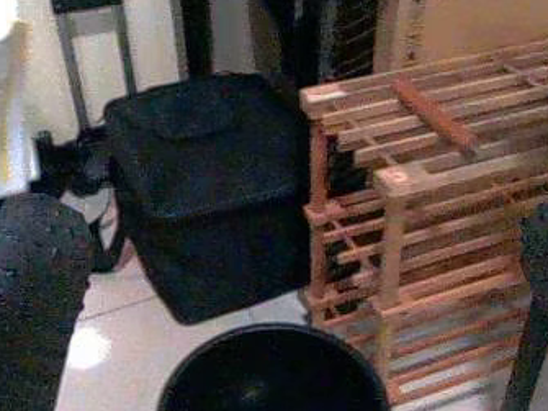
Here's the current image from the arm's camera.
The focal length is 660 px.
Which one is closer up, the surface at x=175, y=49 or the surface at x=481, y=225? the surface at x=481, y=225
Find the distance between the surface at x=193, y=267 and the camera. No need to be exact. 101 cm
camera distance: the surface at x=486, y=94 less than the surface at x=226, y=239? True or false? true
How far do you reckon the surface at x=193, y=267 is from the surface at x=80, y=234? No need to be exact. 92 cm
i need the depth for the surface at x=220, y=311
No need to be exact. 106 cm
